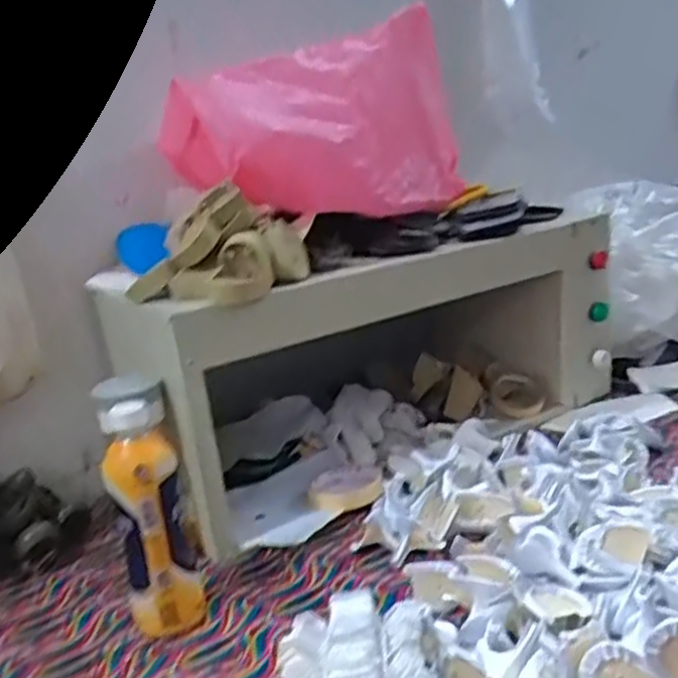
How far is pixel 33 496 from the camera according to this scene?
82.1 centimetres

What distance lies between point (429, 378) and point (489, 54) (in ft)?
2.16

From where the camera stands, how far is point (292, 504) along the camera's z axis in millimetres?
845

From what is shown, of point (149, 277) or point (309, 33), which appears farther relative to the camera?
point (309, 33)

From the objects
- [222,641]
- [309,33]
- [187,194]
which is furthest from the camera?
[309,33]

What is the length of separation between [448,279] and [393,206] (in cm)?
12.0

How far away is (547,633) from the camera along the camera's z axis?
1.718 ft

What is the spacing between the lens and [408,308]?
0.91 meters

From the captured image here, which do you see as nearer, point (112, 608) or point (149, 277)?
point (112, 608)

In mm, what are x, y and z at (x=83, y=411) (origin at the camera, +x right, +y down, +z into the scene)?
(-314, 89, 890)

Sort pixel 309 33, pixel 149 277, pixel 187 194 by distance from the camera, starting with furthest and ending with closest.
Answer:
pixel 309 33 > pixel 187 194 > pixel 149 277

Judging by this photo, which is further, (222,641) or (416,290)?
(416,290)

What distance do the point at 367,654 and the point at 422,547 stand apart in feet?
0.80

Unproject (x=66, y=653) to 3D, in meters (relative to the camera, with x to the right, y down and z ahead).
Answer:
(-0.250, 0.289, 0.655)

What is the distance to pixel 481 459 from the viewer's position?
2.849 feet

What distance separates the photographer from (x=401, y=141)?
0.94 metres

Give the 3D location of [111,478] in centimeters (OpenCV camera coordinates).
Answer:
(-19.7, 12.0, 62.4)

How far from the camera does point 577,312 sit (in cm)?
106.5

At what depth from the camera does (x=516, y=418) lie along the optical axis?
1.04 meters

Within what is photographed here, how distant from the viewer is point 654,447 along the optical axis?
2.963 feet

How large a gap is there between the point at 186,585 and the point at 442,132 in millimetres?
694

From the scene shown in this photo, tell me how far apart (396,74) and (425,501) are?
1.716ft

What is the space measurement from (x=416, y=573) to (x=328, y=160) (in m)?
0.48
